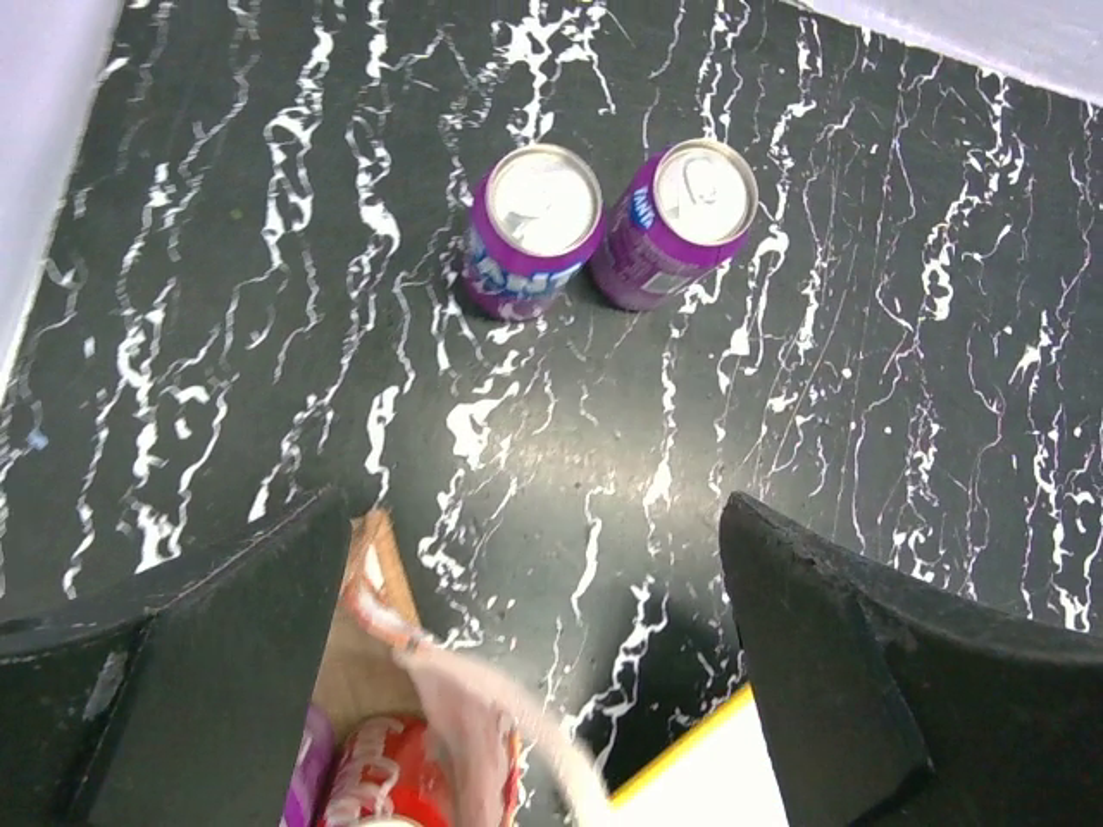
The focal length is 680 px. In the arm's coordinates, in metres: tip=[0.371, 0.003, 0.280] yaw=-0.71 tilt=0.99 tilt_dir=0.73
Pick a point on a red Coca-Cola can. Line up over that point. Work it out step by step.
Red Coca-Cola can: at (388, 783)
Where the gripper would land: (455, 496)
Error right in the image ≈ -0.034 m
Error up in the image ≈ -0.126 m
Image right, in the arm's axes = (cos(yaw), sin(yaw)) = (cos(-0.71), sin(-0.71)) = (0.758, -0.652)
Image up, in the arm's axes = (-sin(yaw), cos(yaw)) = (0.652, 0.758)
Move = error right × image right + error up × image up = -0.034 × (0.758, -0.652) + (-0.126) × (0.652, 0.758) = (-0.108, -0.073) m
New position = tip + move = (0.371, 0.003) + (-0.108, -0.073) = (0.263, -0.070) m
Length of the move = √((-0.108)² + (-0.073)²) = 0.130 m
Lined up before moving (within 0.02 m)? 0.130 ≥ 0.02, so no
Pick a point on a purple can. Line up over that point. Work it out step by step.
Purple can: at (679, 223)
Where the gripper would land: (455, 496)
Error right in the image ≈ 0.098 m
Error up in the image ≈ 0.130 m
Image right, in the arm's axes = (cos(yaw), sin(yaw)) = (cos(-0.71), sin(-0.71)) = (0.758, -0.652)
Image up, in the arm's axes = (-sin(yaw), cos(yaw)) = (0.652, 0.758)
Move = error right × image right + error up × image up = 0.098 × (0.758, -0.652) + 0.130 × (0.652, 0.758) = (0.159, 0.035) m
New position = tip + move = (0.371, 0.003) + (0.159, 0.035) = (0.530, 0.038) m
Length of the move = √(0.159² + 0.035²) = 0.163 m
Lined up before moving (within 0.02 m)? 0.163 ≥ 0.02, so no
